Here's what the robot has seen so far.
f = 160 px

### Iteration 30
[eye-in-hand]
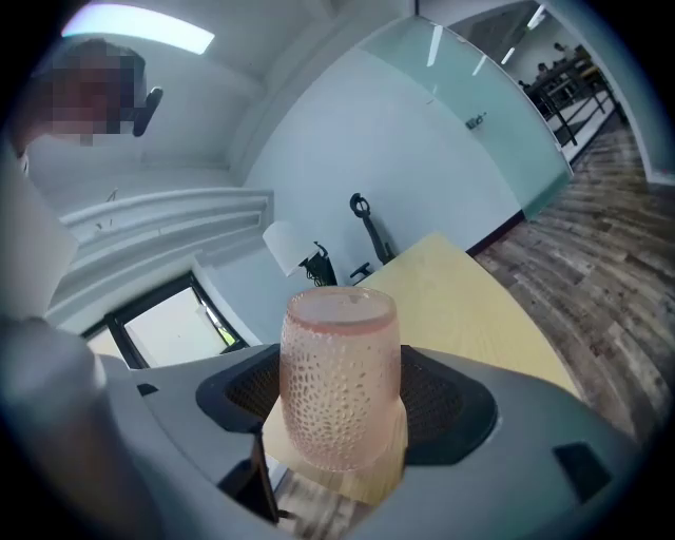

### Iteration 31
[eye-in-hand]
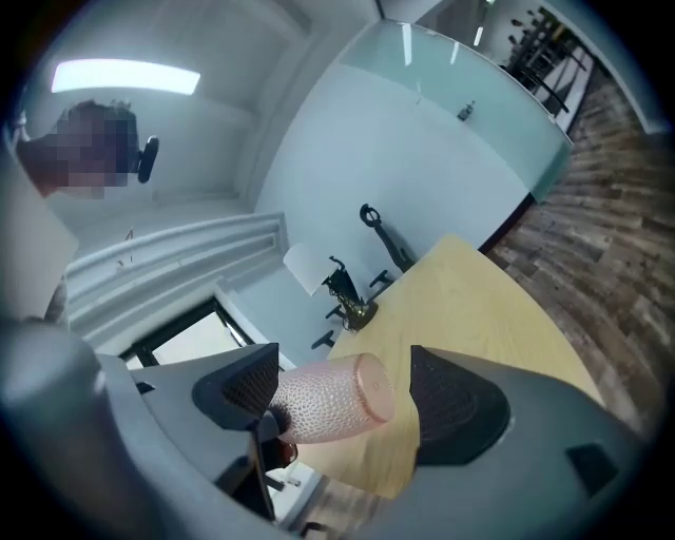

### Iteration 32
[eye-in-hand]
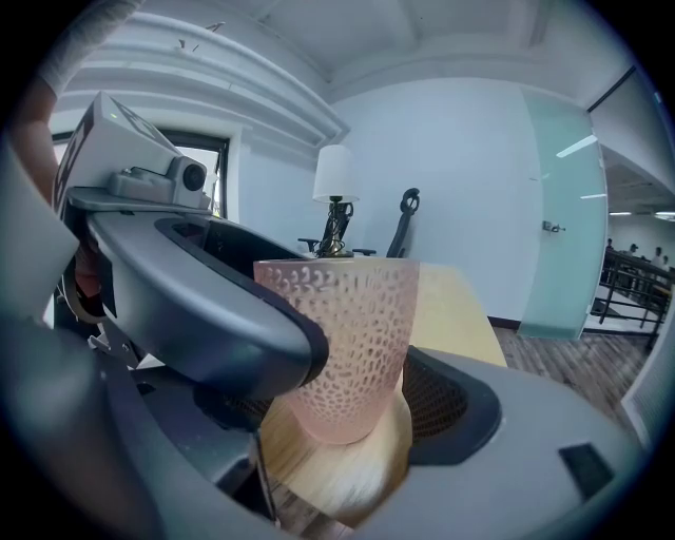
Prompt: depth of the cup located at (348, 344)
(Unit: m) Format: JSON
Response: {"result_m": 0.06}

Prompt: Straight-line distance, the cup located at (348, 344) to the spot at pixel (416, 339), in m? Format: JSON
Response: {"result_m": 0.13}

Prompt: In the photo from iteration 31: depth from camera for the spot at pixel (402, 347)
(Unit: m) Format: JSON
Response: {"result_m": 0.27}

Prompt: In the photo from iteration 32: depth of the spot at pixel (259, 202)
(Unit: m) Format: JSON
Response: {"result_m": 1.33}

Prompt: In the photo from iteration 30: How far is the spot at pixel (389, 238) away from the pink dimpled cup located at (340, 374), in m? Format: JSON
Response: {"result_m": 1.56}

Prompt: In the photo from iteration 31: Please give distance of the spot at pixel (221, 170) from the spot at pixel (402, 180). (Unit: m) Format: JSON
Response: {"result_m": 2.54}

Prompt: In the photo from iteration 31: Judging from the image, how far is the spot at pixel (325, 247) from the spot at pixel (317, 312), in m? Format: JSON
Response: {"result_m": 0.77}

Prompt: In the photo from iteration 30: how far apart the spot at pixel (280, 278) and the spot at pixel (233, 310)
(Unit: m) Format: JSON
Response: {"result_m": 0.65}

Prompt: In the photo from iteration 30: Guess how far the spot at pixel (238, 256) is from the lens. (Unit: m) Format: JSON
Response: {"result_m": 1.56}

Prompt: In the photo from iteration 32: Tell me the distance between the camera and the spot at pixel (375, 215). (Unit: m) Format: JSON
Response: {"result_m": 1.55}

